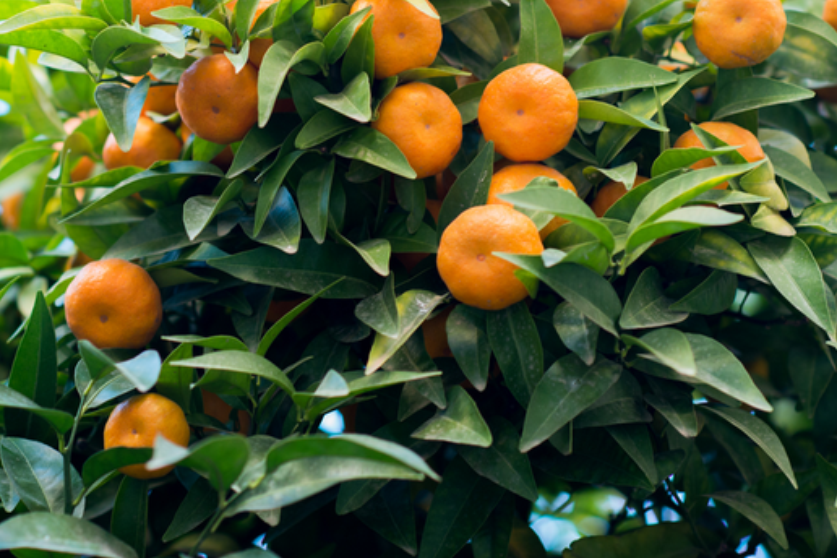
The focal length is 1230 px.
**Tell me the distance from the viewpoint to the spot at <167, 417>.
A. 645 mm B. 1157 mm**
A

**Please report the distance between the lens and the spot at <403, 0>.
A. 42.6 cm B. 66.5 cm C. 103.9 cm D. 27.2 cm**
B

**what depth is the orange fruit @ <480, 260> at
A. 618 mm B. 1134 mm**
A

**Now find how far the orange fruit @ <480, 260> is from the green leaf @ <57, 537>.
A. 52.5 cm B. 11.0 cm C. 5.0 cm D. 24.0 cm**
D

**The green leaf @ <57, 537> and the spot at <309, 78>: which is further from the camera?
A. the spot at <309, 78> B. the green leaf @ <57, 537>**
A

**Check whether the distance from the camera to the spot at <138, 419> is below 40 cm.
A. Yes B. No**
B

